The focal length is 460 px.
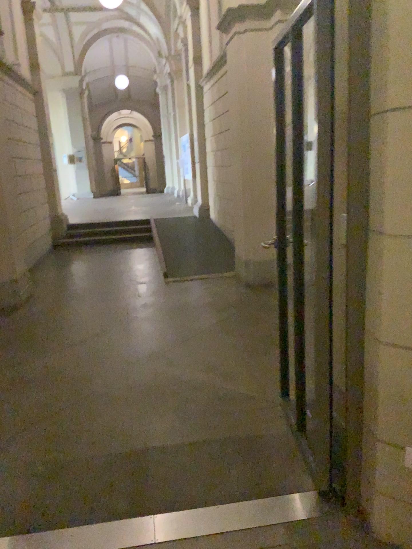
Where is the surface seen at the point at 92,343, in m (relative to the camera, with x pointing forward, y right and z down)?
(3.98, -0.98, 0.65)

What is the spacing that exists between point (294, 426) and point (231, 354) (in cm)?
116

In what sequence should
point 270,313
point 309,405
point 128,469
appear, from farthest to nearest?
point 270,313
point 309,405
point 128,469

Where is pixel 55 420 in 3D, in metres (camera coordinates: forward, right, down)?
(2.77, -0.91, 0.92)

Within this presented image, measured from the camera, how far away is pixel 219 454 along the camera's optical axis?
2.37 meters

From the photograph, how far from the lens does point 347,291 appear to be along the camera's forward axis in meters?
2.23

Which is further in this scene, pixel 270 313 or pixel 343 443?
pixel 270 313

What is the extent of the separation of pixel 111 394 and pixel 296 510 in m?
1.50

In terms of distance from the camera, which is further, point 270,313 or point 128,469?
point 270,313

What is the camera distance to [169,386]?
124 inches

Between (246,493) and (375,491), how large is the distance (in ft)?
1.90

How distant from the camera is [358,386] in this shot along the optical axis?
6.80 ft

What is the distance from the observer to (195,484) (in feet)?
7.10

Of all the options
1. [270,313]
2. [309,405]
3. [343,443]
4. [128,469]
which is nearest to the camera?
[343,443]

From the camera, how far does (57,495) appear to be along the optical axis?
2.13m

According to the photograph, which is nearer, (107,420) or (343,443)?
(343,443)

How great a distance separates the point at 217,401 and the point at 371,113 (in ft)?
6.51

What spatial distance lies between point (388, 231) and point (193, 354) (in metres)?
2.37

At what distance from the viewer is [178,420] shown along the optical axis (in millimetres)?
2709

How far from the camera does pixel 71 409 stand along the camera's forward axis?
2889mm

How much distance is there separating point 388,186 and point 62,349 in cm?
311

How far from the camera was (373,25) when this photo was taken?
4.99 feet

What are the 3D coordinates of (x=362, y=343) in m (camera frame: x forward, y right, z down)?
(1.83, 0.63, 0.30)
